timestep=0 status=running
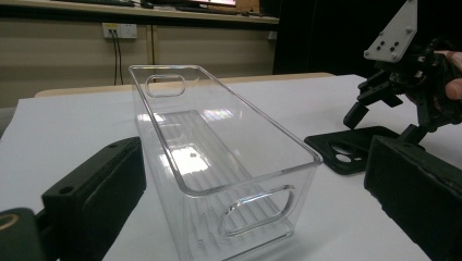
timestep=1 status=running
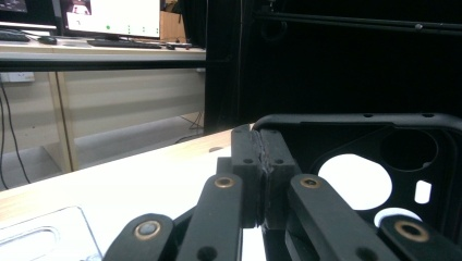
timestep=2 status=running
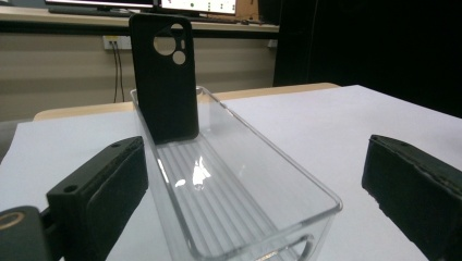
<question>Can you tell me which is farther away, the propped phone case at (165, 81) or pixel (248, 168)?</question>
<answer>The propped phone case at (165, 81)</answer>
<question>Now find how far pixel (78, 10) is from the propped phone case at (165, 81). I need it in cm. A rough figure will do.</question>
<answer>148cm</answer>
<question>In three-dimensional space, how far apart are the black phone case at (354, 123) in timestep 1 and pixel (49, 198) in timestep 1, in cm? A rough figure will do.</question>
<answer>40cm</answer>
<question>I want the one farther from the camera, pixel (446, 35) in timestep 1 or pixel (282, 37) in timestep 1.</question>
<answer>Pixel (282, 37) in timestep 1</answer>
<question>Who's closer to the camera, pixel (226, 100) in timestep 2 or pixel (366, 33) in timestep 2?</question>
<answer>Pixel (226, 100) in timestep 2</answer>
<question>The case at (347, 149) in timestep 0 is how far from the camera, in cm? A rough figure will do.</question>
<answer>31cm</answer>
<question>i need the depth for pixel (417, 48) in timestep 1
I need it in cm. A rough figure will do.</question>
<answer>111cm</answer>
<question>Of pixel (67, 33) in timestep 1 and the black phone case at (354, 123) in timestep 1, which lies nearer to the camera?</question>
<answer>The black phone case at (354, 123) in timestep 1</answer>
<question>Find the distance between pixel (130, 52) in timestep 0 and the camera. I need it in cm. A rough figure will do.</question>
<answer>141cm</answer>
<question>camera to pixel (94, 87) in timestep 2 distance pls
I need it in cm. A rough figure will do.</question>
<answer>134cm</answer>
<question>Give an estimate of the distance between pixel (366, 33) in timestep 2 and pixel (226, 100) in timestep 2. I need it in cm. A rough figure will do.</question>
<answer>137cm</answer>
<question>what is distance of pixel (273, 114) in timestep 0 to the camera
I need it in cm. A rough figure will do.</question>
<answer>41cm</answer>
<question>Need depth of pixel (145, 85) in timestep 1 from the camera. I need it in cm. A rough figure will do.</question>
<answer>161cm</answer>
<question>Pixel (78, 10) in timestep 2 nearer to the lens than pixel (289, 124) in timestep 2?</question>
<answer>No</answer>
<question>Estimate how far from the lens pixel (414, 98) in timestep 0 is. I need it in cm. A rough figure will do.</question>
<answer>30cm</answer>
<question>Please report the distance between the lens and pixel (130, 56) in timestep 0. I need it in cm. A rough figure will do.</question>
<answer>141cm</answer>
